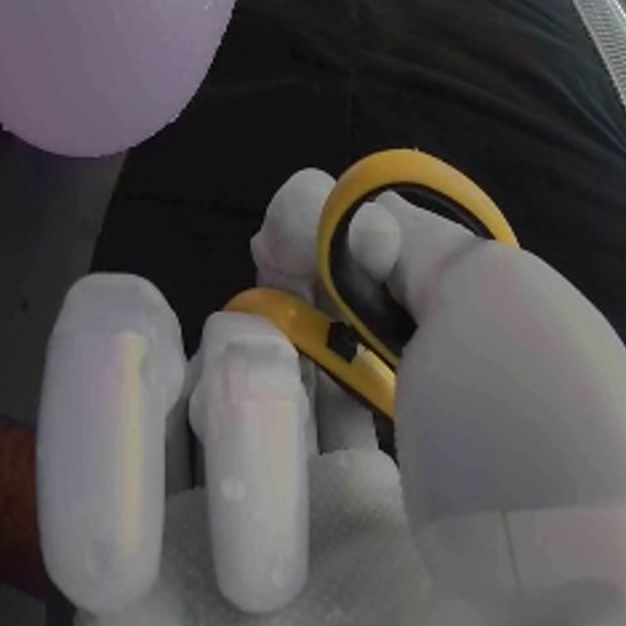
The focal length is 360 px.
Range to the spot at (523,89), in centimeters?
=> 101.4 cm
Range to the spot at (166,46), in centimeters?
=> 14.1 cm
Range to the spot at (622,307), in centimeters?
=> 81.5 cm
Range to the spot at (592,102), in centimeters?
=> 109.3 cm
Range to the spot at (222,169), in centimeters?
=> 72.8 cm
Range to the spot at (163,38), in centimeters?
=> 13.7 cm
